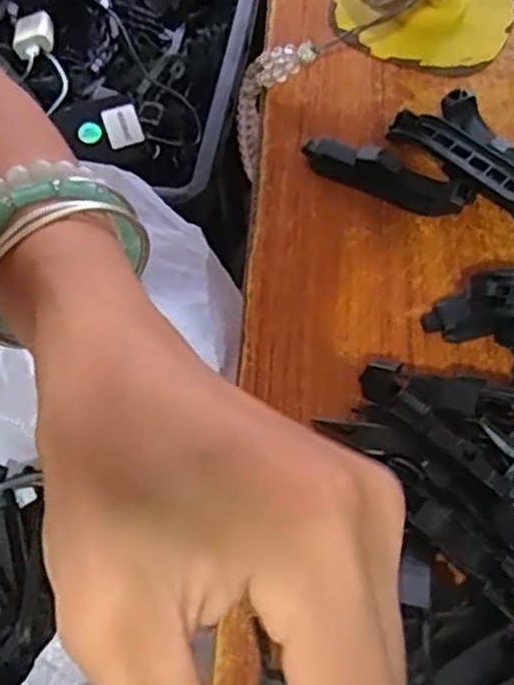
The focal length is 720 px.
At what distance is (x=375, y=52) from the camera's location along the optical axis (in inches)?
13.29

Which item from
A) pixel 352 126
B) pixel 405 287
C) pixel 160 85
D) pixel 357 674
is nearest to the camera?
pixel 357 674

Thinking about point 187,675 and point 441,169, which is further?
point 441,169

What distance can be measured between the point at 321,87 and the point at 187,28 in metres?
0.55

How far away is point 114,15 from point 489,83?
2.033ft

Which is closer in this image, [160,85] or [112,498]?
[112,498]

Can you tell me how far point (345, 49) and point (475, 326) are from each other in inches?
6.32

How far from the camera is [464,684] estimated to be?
0.698ft

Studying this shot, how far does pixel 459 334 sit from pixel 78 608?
0.560 feet

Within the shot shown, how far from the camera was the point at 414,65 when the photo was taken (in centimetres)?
33.0

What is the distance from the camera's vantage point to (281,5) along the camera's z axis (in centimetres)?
35.8

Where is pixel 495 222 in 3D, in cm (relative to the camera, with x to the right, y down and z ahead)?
(10.1, -5.1, 29.2)

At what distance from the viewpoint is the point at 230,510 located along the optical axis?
13.9cm

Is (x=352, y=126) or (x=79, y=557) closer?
(x=79, y=557)

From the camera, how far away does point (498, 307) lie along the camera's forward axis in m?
0.25

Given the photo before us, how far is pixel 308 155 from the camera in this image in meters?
0.31

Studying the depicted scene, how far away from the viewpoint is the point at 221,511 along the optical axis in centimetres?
14.1

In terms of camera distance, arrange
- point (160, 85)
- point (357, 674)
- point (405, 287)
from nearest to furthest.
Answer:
1. point (357, 674)
2. point (405, 287)
3. point (160, 85)

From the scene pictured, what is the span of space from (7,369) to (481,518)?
0.29 m

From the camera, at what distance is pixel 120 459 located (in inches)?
6.01

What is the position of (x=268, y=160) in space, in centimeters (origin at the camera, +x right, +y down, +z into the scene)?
(0.5, -8.0, 30.8)

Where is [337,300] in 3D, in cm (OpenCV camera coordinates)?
(3.3, -1.7, 28.5)

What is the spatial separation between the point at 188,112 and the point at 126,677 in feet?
2.29
